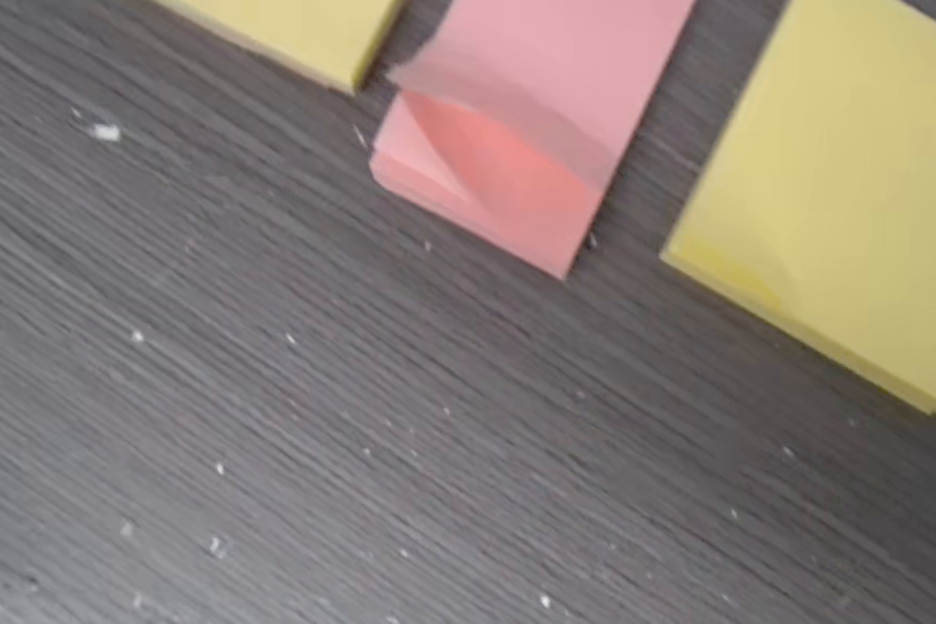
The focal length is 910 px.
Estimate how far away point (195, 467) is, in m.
0.219
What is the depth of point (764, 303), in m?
0.213
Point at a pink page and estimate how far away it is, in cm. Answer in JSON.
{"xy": [524, 99], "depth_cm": 21.0}
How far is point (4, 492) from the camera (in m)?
0.218
